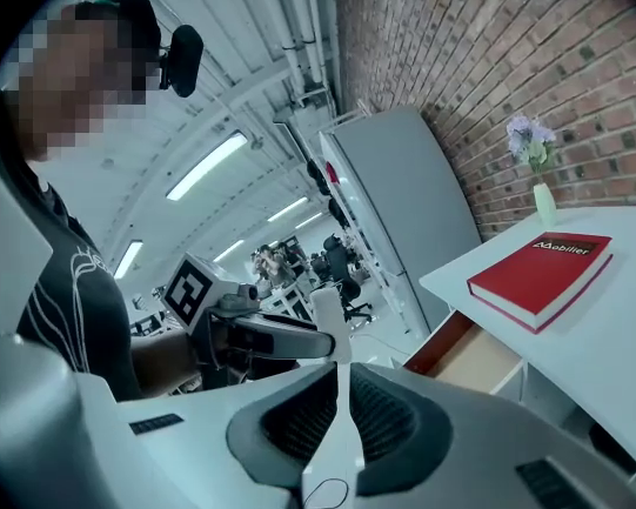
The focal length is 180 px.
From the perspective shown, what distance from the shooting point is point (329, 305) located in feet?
0.601

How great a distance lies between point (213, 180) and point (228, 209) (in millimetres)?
914

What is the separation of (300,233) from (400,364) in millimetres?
3616

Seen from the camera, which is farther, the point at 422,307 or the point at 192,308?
the point at 422,307

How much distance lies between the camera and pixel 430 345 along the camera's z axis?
1.565ft

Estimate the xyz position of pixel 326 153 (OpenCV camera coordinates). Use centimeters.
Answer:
(3.9, -62.9, 103.6)

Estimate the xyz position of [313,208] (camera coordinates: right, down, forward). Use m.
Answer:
(-0.111, -1.007, 3.866)

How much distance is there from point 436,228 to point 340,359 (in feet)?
3.091

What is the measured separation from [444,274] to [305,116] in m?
2.458

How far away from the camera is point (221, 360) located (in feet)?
0.507

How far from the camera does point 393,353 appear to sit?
1339 mm

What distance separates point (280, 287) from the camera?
2.807 m

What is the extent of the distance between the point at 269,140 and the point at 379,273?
258.1cm

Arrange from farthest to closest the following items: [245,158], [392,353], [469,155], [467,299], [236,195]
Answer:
[236,195] → [245,158] → [392,353] → [469,155] → [467,299]

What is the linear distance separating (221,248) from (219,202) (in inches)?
47.84

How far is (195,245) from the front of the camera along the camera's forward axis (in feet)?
13.005

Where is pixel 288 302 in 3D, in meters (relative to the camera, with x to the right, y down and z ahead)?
(-0.478, 0.760, 2.748)

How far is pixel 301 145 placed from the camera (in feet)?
8.656

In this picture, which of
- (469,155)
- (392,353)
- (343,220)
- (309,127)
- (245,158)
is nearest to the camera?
(469,155)

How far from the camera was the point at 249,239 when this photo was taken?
4.081 m

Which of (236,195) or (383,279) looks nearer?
(383,279)

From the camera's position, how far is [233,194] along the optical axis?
3.424m

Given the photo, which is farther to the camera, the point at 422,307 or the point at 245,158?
the point at 245,158
